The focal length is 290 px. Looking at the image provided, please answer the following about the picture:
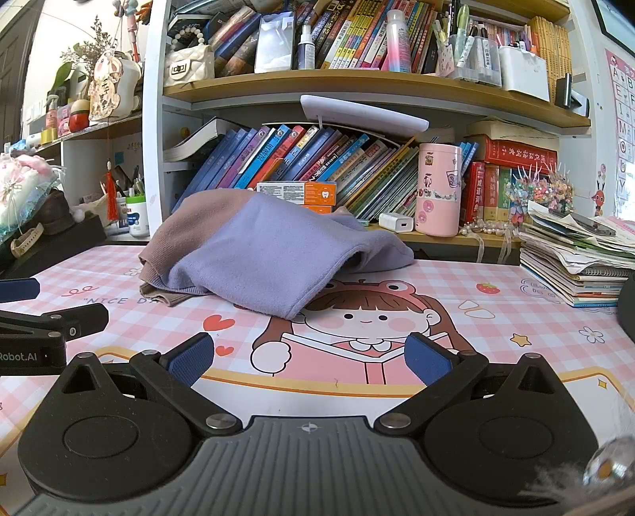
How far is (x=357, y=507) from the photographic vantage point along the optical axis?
0.033 m

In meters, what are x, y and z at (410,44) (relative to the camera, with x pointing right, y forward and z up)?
(0.205, 0.438, 0.433)

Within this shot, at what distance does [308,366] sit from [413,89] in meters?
0.510

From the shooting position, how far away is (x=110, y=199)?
0.574 meters

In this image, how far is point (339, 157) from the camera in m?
0.538

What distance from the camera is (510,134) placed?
46.4cm

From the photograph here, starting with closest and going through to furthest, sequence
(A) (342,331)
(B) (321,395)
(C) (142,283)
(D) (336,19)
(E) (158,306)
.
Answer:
(B) (321,395) < (A) (342,331) < (E) (158,306) < (C) (142,283) < (D) (336,19)

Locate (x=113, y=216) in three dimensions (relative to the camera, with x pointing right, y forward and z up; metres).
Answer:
(-0.456, 0.588, 0.113)

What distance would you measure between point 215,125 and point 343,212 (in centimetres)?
30.1

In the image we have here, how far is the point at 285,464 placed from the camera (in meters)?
0.042

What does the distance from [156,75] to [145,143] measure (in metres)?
0.144

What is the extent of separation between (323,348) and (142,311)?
0.214 m

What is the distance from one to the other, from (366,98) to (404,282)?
392 millimetres

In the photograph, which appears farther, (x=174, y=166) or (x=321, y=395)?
(x=174, y=166)

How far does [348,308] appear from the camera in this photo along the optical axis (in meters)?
0.326

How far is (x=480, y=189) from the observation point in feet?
1.691

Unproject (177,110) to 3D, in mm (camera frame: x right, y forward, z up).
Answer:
(-292, 560, 346)

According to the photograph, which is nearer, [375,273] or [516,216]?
[375,273]

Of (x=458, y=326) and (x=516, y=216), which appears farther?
(x=516, y=216)

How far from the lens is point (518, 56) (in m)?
0.337

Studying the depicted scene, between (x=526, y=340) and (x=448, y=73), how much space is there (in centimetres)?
45.4

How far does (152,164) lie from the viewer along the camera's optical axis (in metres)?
0.506

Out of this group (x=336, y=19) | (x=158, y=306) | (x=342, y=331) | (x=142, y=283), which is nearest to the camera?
(x=342, y=331)
